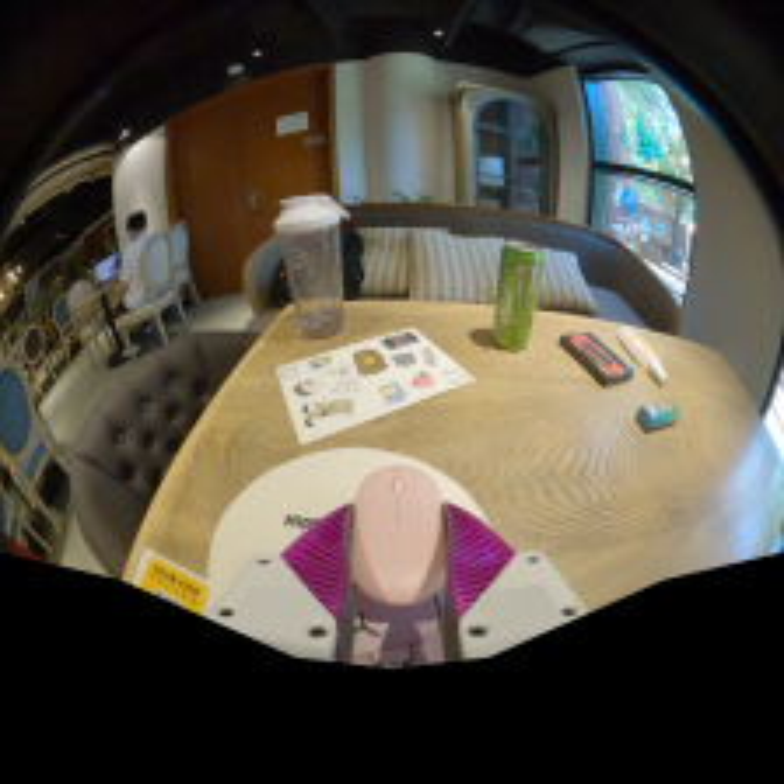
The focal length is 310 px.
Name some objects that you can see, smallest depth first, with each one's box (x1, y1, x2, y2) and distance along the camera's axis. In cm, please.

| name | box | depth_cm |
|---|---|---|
| white round mouse pad | [206, 448, 486, 598] | 23.7 |
| green beverage can | [494, 242, 542, 350] | 34.1 |
| clear plastic shaker bottle | [273, 196, 346, 340] | 34.2 |
| sticker sheet | [276, 329, 476, 444] | 35.8 |
| black red rectangular case | [560, 332, 634, 385] | 38.0 |
| white marker pen | [620, 326, 665, 385] | 42.5 |
| striped pillow | [410, 231, 598, 315] | 106.8 |
| striped pillow | [357, 228, 410, 298] | 122.1 |

